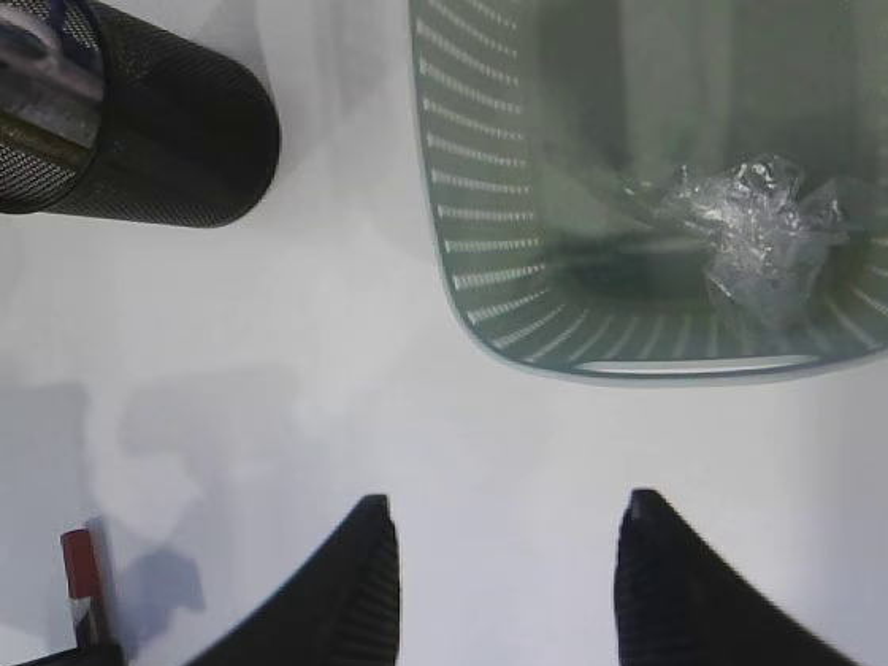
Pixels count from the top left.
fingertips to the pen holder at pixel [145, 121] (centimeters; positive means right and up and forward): [-12.3, 3.2, 18.9]
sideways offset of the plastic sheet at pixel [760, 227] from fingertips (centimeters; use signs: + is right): 8.5
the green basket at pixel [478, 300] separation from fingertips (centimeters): 13.8
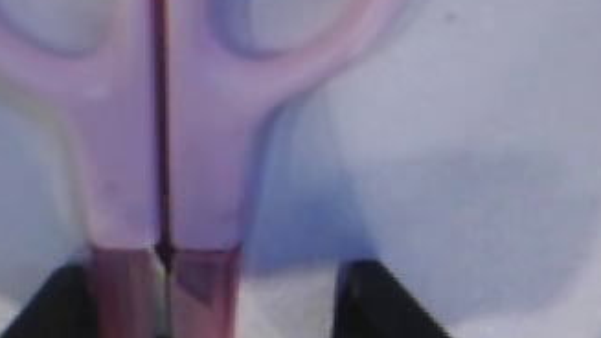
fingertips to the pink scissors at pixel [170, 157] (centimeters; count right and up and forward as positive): [-0.5, 2.3, -0.4]
